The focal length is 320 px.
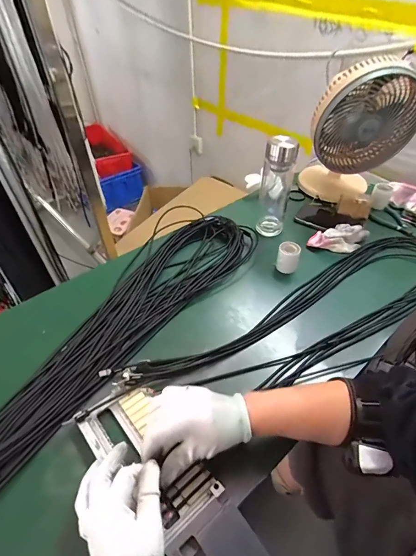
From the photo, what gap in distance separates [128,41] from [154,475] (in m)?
2.014

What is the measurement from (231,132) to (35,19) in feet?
3.252

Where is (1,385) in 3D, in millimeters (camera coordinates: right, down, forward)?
(-377, 199, 585)

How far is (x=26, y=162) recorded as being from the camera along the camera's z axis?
132.8cm

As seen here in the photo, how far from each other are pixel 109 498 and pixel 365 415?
1.004ft

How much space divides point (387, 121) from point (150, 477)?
0.781 m

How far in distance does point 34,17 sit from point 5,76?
24.0cm

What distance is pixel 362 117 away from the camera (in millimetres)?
681

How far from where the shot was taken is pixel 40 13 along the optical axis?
802 millimetres

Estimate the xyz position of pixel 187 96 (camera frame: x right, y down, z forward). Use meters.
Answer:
(-0.099, -0.906, 1.659)

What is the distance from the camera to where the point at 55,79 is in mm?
870

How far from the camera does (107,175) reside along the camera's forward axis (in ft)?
6.636

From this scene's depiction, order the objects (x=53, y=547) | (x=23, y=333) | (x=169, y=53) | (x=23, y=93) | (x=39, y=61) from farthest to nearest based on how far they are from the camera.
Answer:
(x=169, y=53) > (x=23, y=93) > (x=39, y=61) > (x=23, y=333) > (x=53, y=547)

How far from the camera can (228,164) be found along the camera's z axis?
1.872 meters

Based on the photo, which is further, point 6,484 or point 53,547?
point 6,484

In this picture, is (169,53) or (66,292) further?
(169,53)

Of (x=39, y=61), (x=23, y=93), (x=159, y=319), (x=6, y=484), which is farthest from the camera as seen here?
(x=23, y=93)

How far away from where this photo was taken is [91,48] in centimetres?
193.1

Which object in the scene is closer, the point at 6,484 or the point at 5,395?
the point at 6,484

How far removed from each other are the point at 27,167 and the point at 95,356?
1.156 metres

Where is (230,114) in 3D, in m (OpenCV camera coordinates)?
(0.101, -0.701, 1.410)

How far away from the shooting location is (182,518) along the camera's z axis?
1.149 feet

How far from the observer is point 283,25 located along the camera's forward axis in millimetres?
1107
